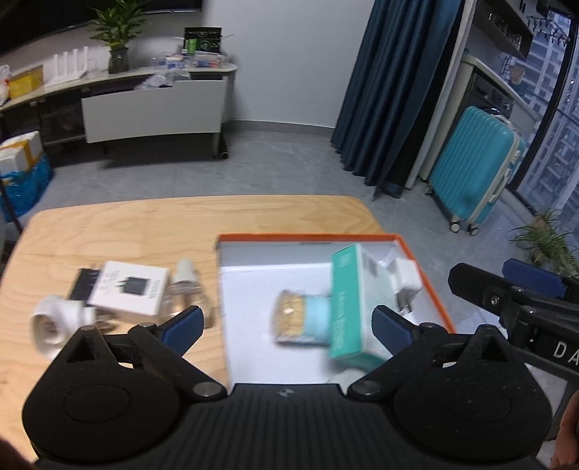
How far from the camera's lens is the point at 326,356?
244mm

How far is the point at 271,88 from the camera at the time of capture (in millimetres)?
1349

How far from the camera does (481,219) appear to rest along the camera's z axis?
113.6 cm

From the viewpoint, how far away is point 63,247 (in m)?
0.265

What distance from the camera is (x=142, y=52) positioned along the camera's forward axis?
951 mm

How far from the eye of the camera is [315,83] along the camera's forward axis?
4.473ft

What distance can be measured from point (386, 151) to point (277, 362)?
117.3 cm

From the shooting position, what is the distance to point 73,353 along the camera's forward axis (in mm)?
65

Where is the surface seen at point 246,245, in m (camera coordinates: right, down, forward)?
(-0.043, -0.002, 0.284)

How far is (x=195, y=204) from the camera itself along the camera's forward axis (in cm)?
37.2

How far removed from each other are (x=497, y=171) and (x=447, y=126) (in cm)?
47.5

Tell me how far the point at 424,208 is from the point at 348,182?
1.432 feet

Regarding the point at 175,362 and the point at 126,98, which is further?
the point at 126,98

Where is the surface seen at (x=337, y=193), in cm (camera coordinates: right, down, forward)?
(22.3, -24.6, 119.8)

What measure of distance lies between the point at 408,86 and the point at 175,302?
119.5 cm

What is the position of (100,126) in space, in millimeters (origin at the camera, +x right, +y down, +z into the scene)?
(-739, -479, 798)

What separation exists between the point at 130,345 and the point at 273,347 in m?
0.176

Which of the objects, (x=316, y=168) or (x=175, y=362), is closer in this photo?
(x=175, y=362)

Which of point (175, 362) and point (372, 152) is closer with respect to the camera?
point (175, 362)

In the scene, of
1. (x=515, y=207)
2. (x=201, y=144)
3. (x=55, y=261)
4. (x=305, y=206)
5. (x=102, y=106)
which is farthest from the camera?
(x=515, y=207)

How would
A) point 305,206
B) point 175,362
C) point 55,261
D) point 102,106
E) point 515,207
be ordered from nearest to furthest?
point 175,362 < point 55,261 < point 305,206 < point 102,106 < point 515,207

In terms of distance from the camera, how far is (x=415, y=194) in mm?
1378
